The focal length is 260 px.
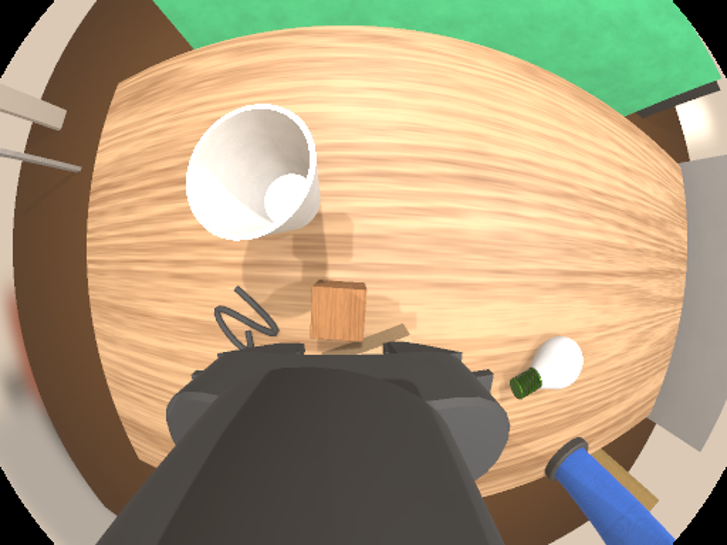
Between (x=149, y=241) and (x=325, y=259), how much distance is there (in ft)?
0.661

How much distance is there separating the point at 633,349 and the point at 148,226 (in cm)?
72.4

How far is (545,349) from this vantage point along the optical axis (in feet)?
0.677

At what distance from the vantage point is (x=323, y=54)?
0.197 meters

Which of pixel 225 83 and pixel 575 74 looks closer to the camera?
pixel 225 83

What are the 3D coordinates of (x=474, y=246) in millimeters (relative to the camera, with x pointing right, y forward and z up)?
(103, 221, 24)

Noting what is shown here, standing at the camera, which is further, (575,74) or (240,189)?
(575,74)

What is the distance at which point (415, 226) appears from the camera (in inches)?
8.56

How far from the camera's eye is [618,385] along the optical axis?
252 mm

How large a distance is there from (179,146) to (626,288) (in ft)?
1.994

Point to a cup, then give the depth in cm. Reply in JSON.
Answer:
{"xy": [254, 173], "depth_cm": 17.5}

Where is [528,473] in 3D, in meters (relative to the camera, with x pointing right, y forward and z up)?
(0.265, 0.259, -0.322)

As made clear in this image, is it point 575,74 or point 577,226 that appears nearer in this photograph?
point 577,226

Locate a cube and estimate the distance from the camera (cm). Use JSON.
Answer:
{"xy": [338, 310], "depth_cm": 18.2}

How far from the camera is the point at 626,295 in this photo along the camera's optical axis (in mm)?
236

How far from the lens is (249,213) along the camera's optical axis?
0.573 ft

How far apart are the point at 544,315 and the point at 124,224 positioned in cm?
49.4

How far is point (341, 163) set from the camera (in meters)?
0.210

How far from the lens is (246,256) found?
0.215 meters

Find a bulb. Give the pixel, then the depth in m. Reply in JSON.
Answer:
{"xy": [550, 368], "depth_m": 0.191}
